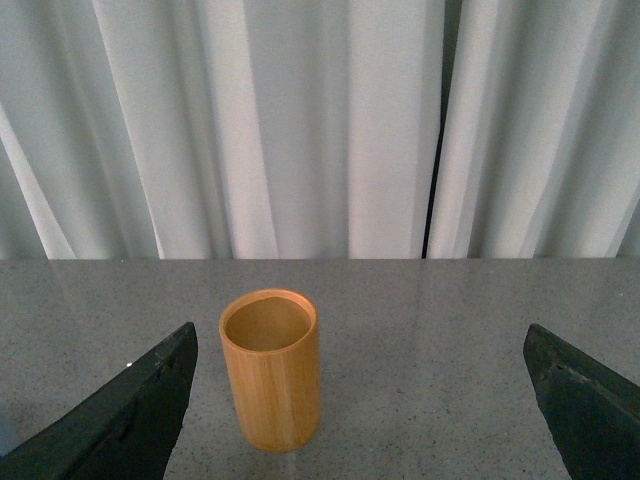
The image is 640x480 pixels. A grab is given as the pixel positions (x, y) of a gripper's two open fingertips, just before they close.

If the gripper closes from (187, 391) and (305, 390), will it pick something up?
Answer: No

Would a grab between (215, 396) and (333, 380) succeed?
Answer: No

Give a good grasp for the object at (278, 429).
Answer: [[217, 350], [322, 336]]

